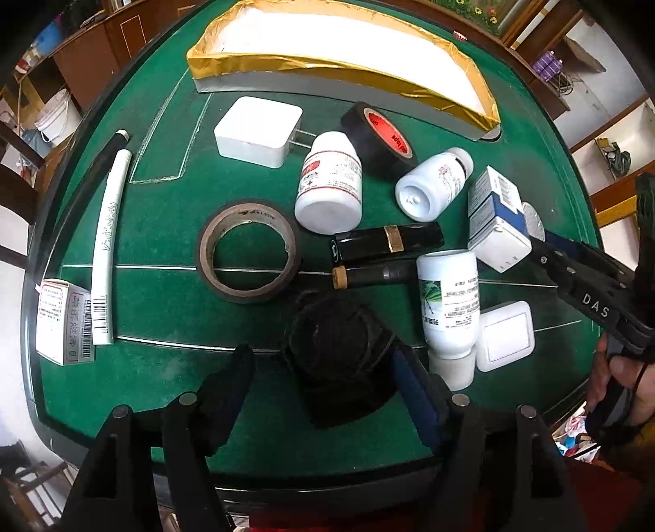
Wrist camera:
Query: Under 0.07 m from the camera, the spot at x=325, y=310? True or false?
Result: False.
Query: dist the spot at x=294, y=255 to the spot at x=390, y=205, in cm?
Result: 6.7 cm.
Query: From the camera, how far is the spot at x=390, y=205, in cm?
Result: 14.0 cm.
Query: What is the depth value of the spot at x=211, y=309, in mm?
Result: 117 mm.
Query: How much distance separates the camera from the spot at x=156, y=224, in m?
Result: 0.116 m.
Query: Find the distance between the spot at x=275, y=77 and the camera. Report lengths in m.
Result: 0.120 m.
